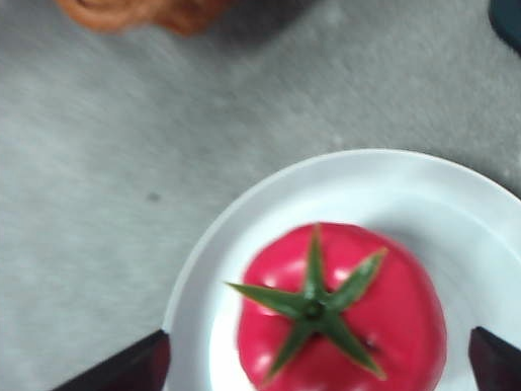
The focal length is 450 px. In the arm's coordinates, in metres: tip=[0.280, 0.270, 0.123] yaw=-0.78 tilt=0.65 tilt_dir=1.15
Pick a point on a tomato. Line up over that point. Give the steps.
Tomato: at (339, 327)
Where the gripper would land: (344, 343)
Offset right in the picture ≈ -0.002 m
Offset up in the picture ≈ 0.005 m
Picture right, in the arm's axes = (cos(yaw), sin(yaw)) = (cos(-0.78), sin(-0.78)) = (0.711, -0.703)
Picture up, in the arm's axes = (-sin(yaw), cos(yaw)) = (0.703, 0.711)
Move = offset right × picture right + offset up × picture up = -0.002 × (0.711, -0.703) + 0.005 × (0.703, 0.711) = (0.002, 0.005) m
Goal = tip + move = (0.280, 0.270) + (0.002, 0.005) = (0.282, 0.275) m
Distance to move = √(0.002² + 0.005²) = 0.005 m
Lined up before the move (within 0.02 m)? 0.005 < 0.02, so yes
